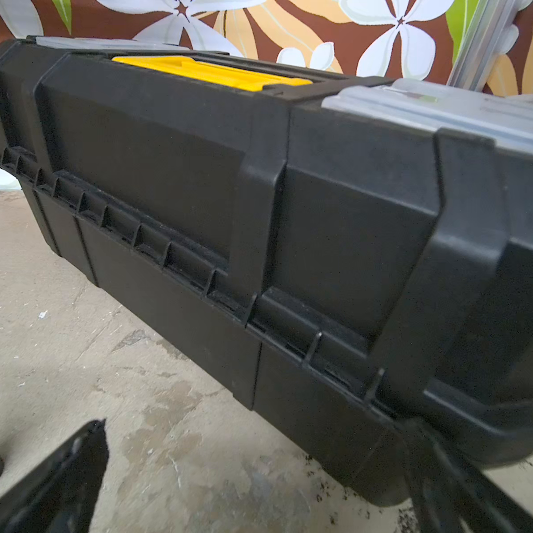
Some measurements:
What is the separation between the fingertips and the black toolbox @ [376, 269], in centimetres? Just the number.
6.6
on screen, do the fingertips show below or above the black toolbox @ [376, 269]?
below
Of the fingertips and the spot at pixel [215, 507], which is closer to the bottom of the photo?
the spot at pixel [215, 507]
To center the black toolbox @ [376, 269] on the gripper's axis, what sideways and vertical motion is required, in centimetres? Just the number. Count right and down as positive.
(4.2, -4.1)
